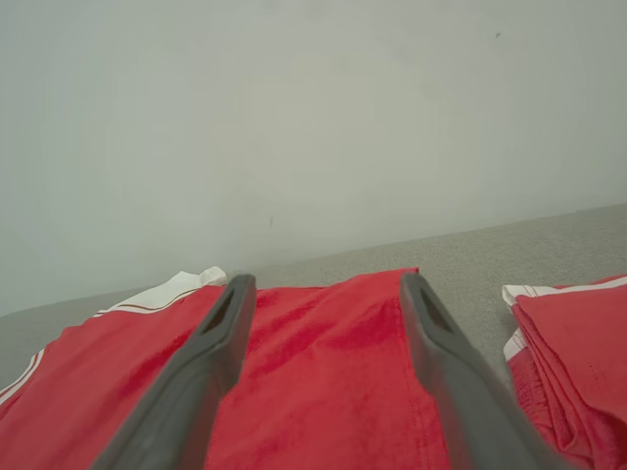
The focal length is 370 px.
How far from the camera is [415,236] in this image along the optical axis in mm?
597

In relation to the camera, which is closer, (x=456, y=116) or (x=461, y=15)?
(x=461, y=15)

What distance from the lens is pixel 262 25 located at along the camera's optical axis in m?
0.495

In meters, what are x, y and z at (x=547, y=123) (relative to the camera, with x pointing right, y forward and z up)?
(0.331, 0.492, 0.159)

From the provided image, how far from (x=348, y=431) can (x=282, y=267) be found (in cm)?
26.4

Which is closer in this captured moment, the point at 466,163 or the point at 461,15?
the point at 461,15

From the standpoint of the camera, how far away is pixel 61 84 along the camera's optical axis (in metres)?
0.569

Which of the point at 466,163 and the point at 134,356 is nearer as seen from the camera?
the point at 134,356

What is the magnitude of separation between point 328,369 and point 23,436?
0.249 m

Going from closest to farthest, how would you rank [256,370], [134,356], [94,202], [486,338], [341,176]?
1. [486,338]
2. [256,370]
3. [134,356]
4. [341,176]
5. [94,202]

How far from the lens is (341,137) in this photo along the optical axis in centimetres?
54.6

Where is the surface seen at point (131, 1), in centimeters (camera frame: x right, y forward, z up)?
(-24.5, 50.4, 31.7)

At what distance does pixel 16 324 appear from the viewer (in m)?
0.518

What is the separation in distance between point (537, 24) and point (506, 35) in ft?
0.131

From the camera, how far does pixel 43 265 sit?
0.736 meters

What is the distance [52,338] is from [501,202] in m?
0.639

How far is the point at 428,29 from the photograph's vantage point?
1.534 ft

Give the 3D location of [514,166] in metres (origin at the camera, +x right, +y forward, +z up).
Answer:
(0.301, 0.525, 0.103)

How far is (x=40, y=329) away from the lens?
477mm

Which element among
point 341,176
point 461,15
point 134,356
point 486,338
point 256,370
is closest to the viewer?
point 486,338

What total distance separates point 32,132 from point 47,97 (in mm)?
72

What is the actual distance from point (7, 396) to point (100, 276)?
0.418 m

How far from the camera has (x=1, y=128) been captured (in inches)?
24.26
